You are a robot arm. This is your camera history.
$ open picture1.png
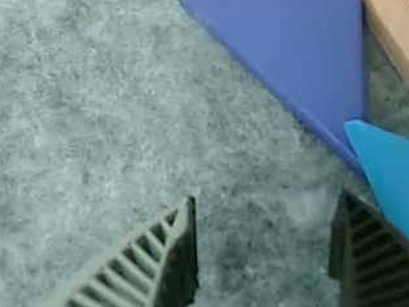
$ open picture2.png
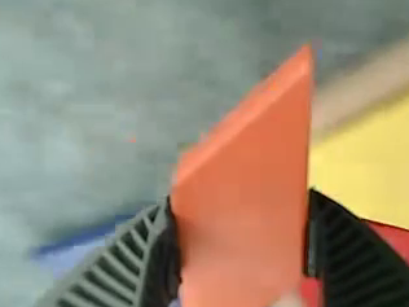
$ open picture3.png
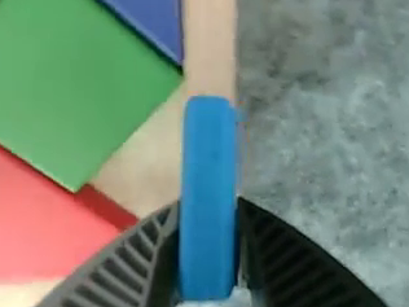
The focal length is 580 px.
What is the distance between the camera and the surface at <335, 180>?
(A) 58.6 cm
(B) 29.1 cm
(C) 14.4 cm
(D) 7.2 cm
(C)
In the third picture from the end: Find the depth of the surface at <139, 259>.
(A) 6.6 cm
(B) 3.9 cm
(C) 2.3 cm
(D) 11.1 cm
(D)
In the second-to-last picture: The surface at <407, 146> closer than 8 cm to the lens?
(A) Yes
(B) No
(B)
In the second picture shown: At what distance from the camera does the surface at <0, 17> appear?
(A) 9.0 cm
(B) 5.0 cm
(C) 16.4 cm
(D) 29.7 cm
(C)
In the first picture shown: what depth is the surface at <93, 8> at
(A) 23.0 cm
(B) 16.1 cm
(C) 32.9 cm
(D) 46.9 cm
(B)
